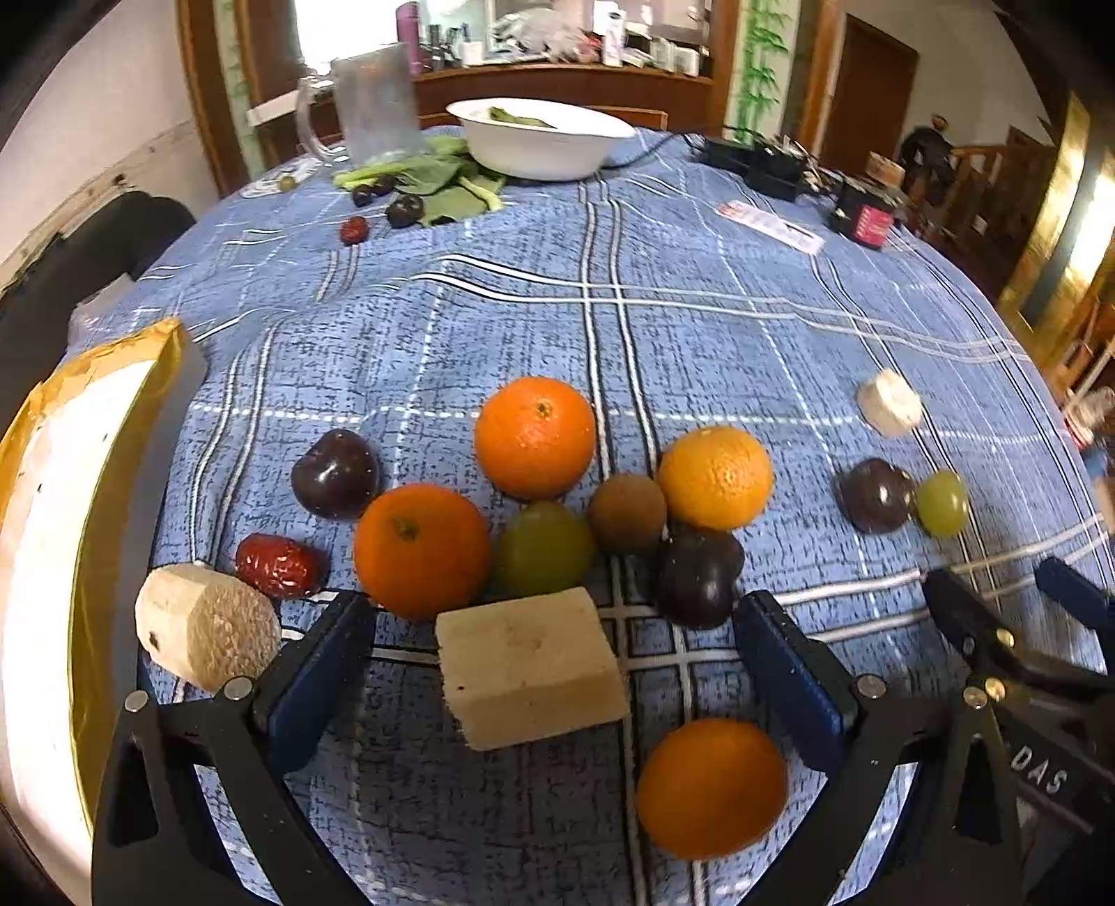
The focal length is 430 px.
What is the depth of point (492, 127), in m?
0.228
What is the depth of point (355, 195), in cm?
27.4
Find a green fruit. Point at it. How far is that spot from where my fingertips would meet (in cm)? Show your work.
Where the fingertips would meet: pixel (554, 581), depth: about 13.1 cm
Green fruit: pixel (548, 548), depth: about 10.3 cm
Forward = object depth - fingertip depth = 10.3 - 13.1 = -2.8 cm
Right of the fingertips: about -0.1 cm
Down from the fingertips: about -1.6 cm
Straight-line distance = sqrt(forward^2 + right^2 + down^2) = sqrt((-2.8)^2 + (-0.1)^2 + (-1.6)^2) = 3.2 cm
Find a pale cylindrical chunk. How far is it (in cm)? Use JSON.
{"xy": [203, 624], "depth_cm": 7.4}
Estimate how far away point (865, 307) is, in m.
0.205
